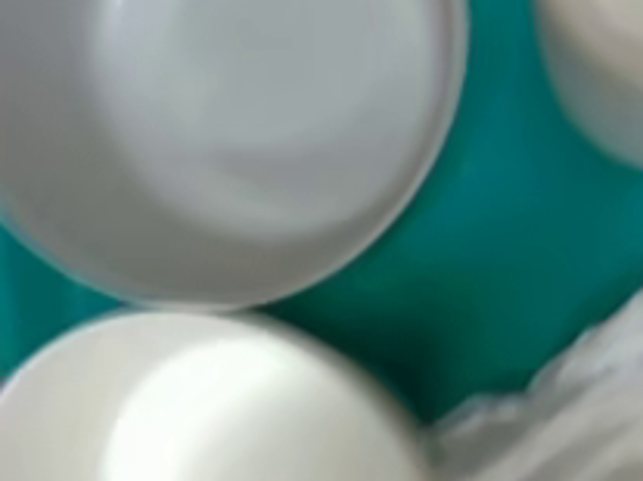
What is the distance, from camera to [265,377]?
26.4 cm

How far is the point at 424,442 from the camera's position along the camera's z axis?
9.96 inches

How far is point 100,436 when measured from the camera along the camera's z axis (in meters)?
0.279

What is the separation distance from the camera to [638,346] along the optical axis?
0.233 m

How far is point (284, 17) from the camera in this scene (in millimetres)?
267

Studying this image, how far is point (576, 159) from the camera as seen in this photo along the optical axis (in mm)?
247

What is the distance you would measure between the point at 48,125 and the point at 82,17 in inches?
1.23

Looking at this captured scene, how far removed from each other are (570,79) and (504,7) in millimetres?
63

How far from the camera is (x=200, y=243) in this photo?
267 millimetres

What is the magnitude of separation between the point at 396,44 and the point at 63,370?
0.111m

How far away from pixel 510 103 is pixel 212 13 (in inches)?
3.10

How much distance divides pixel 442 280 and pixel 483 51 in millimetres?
59

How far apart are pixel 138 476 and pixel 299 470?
4.5 centimetres

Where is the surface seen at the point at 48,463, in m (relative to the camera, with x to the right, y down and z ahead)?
(-0.066, 0.056, 0.270)

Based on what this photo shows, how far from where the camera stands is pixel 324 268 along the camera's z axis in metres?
0.225

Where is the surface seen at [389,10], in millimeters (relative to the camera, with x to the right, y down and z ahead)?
(18, -56, 257)

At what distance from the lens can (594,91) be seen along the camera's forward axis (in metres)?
0.186

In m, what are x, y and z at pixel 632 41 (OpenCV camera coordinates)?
(0.051, -0.033, 0.163)
